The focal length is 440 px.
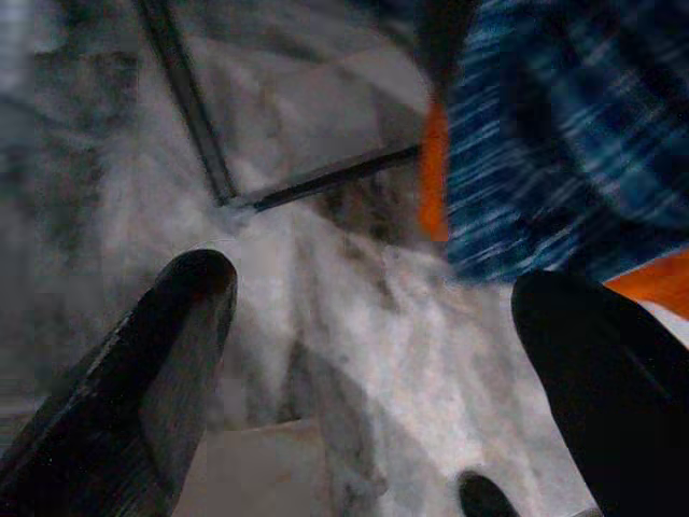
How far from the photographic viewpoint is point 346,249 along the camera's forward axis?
28.76 inches

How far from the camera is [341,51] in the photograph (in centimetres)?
91.3

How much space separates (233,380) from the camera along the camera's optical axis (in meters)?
0.64

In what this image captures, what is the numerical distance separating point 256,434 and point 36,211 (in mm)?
575

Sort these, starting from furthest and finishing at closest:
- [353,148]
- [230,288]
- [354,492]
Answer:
1. [353,148]
2. [354,492]
3. [230,288]

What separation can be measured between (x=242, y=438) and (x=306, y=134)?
0.54 meters

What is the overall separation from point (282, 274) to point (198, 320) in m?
0.64

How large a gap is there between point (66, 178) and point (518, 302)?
2.992 feet

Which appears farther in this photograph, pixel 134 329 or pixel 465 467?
pixel 465 467

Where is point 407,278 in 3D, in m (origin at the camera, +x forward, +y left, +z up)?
(0.712, -0.097, -0.035)

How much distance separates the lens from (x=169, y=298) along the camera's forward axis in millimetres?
75

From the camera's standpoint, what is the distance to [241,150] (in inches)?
31.92

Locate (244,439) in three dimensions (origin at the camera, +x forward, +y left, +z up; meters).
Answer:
(0.611, 0.146, -0.258)

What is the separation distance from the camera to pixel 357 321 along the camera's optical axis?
680 mm

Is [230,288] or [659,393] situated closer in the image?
[659,393]

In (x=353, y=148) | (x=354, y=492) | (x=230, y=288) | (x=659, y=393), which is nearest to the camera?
(x=659, y=393)

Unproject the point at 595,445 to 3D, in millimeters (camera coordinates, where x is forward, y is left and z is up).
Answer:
(75, -43, -33)

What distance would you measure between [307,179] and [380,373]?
14.26 inches

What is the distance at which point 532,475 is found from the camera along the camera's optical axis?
60.1 centimetres

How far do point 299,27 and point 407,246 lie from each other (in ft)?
1.83

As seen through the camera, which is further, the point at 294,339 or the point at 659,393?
the point at 294,339

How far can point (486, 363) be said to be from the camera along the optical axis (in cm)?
66.1

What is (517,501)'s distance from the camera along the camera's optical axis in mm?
587
